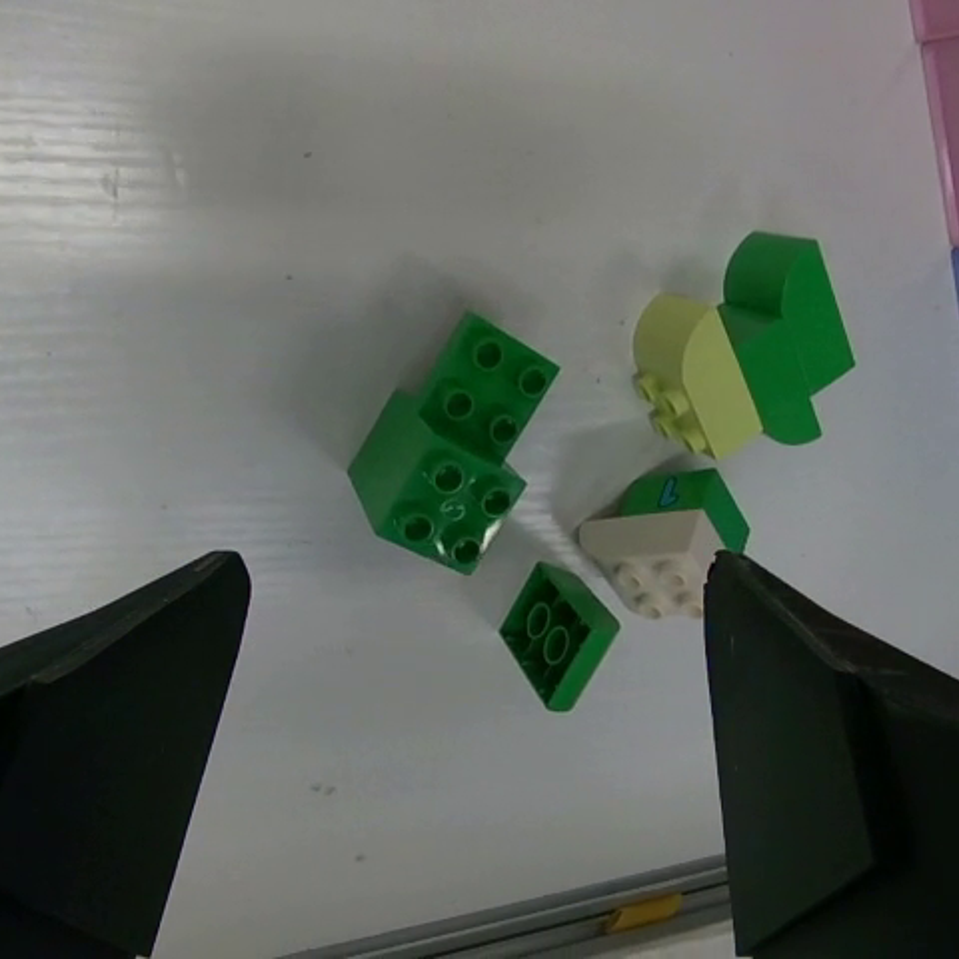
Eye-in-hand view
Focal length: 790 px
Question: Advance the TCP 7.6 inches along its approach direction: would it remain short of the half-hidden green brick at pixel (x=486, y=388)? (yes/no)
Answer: no

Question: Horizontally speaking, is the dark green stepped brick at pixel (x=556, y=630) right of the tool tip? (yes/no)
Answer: yes

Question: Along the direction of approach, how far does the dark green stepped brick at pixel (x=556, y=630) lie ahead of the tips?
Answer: 5 centimeters

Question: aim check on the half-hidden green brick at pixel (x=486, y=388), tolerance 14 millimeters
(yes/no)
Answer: no

